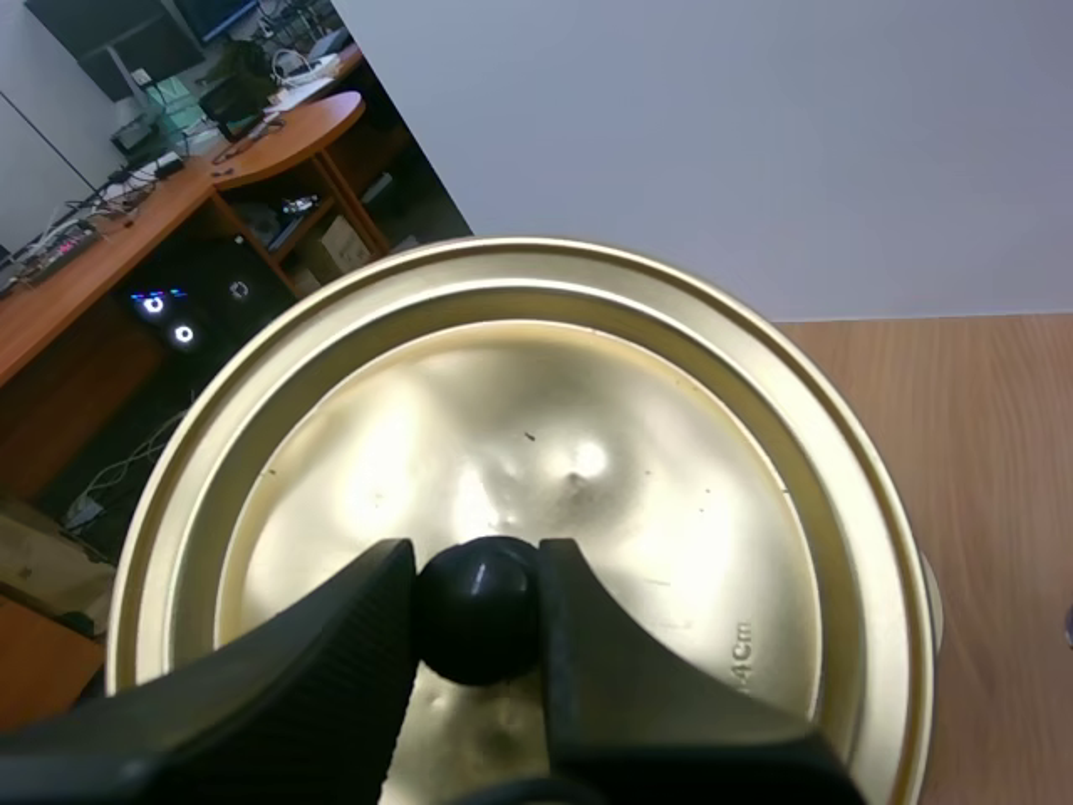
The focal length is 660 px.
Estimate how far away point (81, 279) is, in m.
1.783
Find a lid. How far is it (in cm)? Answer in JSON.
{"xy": [530, 389], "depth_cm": 15.0}
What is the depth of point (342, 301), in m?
0.152
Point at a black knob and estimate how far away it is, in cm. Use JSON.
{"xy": [475, 594], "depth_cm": 11.7}
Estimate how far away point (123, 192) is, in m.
2.289
